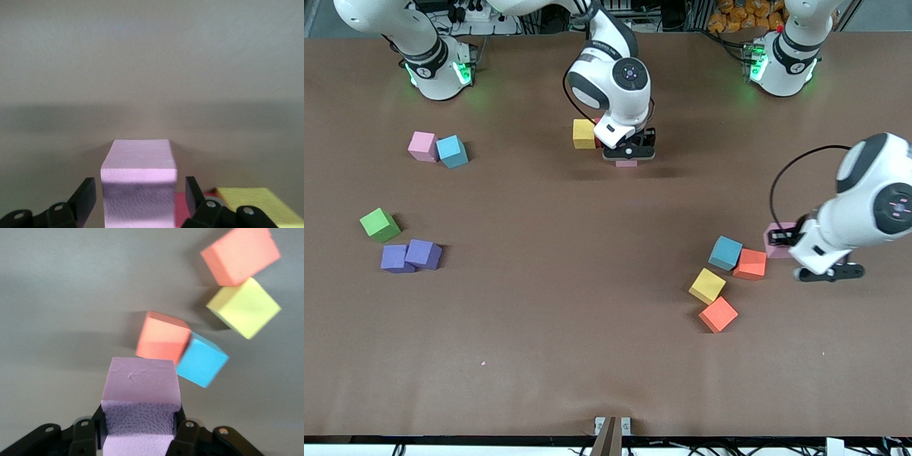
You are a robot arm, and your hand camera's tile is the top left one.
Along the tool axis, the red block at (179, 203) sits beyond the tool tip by 3.3 centimeters.
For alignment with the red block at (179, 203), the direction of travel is right.
